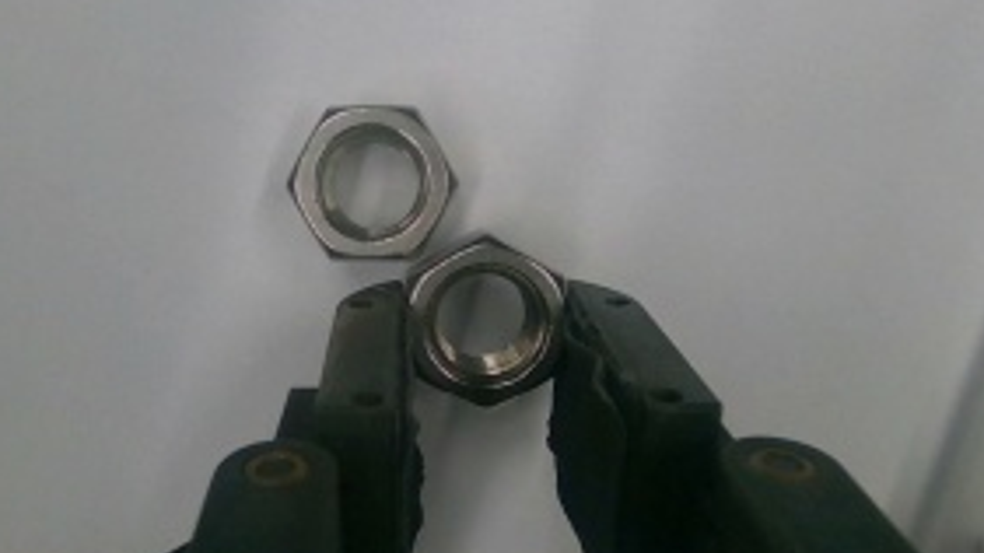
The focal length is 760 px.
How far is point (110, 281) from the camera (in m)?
0.117
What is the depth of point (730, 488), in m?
0.067
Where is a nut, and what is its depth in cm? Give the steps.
Pixel: (351, 124)
Edges: (292, 182), (453, 182)
Apparent size = 453 − 292 = 161 px
True size ≈ 2.2 cm
Depth = focal length × true size / apparent size = 760 × 2.2 / 161 = 10.4 cm
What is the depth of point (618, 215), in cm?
11.5
